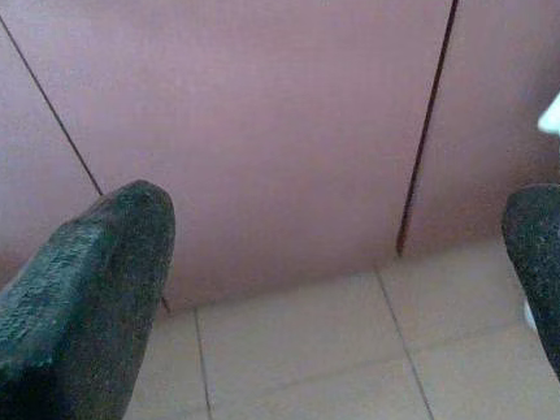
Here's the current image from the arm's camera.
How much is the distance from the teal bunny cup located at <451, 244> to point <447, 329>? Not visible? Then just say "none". none
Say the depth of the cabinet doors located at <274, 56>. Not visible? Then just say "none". 41.9 cm
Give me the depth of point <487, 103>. 53.4 cm
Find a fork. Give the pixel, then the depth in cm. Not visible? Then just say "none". none
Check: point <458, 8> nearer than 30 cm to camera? No
